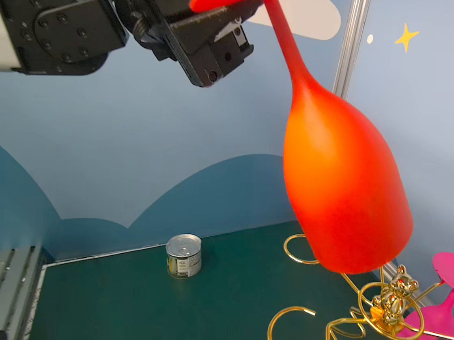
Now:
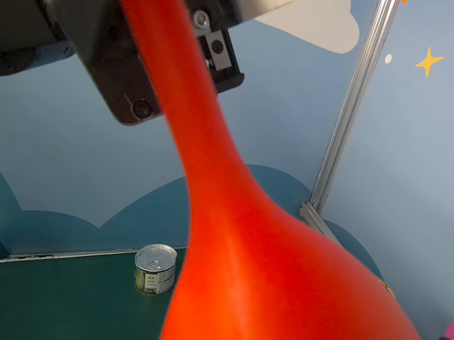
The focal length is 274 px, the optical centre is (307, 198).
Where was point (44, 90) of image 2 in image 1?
[68, 109]
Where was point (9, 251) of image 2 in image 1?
[54, 257]
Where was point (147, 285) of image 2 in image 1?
[180, 269]
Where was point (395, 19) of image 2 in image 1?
[372, 0]
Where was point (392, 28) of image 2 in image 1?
[370, 10]
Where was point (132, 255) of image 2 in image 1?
[161, 247]
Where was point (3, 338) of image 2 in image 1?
[70, 323]
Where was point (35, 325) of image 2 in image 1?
[93, 311]
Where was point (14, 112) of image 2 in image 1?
[46, 132]
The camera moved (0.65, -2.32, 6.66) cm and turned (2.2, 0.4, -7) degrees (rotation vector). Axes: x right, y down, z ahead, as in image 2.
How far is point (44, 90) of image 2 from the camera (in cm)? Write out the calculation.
In image 1: (68, 109)
Lens distortion: small, but non-square pixels can throw off triangulation
Estimated depth ≈ 47.5 cm
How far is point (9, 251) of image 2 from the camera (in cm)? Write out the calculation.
In image 1: (54, 257)
Lens distortion: small
Without the rotation = (54, 257) rotated by (-2.2, -0.4, 7) degrees = (43, 237)
Parallax in x = 43 − 9 = 34 px
Pixels from centre = 43 − 307 = -264 px
Depth = (focal length × move right − pixels from centre × move ahead) / parallax = (274 × 0.65 − (-264) × 6.66) / 34 = (178.1 − (-1758.24)) / 34 = 1936.34 / 34 = 57.0 cm
